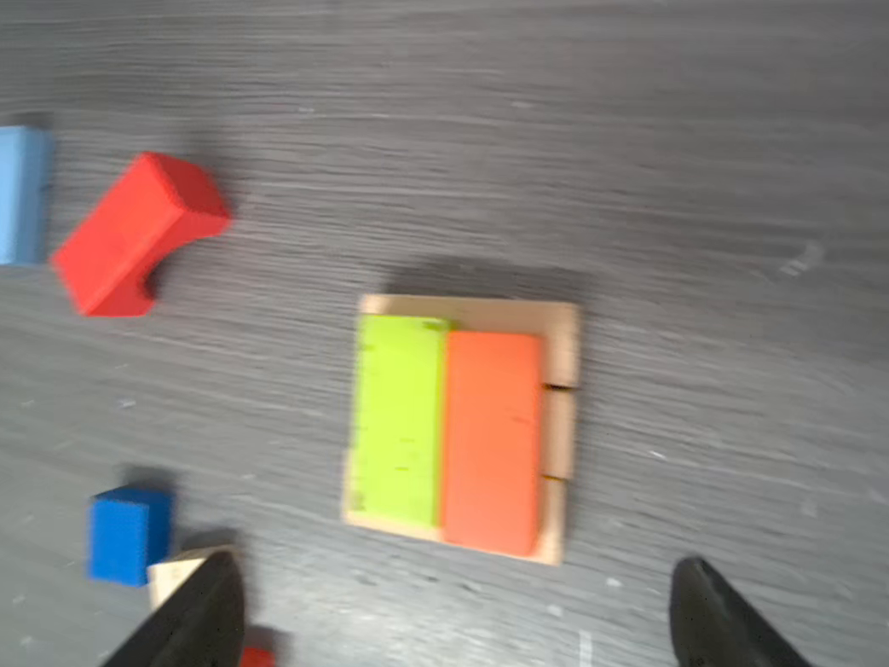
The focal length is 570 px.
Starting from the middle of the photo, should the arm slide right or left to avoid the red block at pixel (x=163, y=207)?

Right.

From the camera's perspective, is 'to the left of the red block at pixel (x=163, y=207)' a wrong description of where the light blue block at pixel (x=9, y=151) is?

No.

